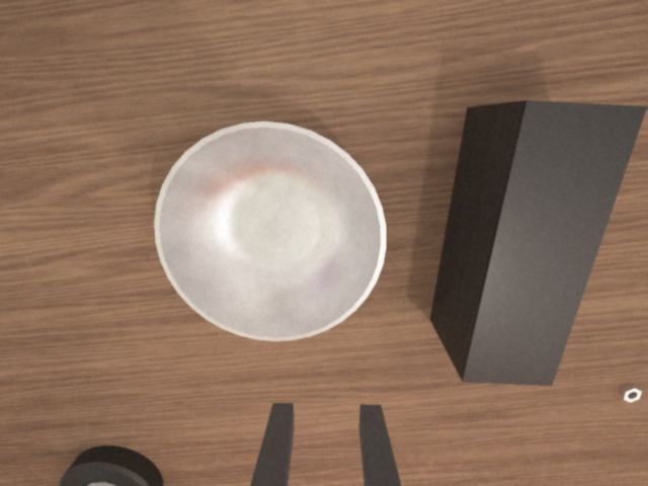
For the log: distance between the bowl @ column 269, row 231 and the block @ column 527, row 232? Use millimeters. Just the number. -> 160
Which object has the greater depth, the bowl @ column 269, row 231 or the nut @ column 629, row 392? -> nut
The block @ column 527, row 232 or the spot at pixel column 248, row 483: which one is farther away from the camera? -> spot at pixel column 248, row 483
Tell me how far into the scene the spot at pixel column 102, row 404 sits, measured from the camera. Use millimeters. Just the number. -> 304
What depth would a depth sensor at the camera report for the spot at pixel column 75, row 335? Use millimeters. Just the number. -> 280
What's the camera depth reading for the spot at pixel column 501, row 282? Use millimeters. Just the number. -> 184
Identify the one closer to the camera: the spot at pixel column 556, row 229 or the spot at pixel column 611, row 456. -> spot at pixel column 556, row 229
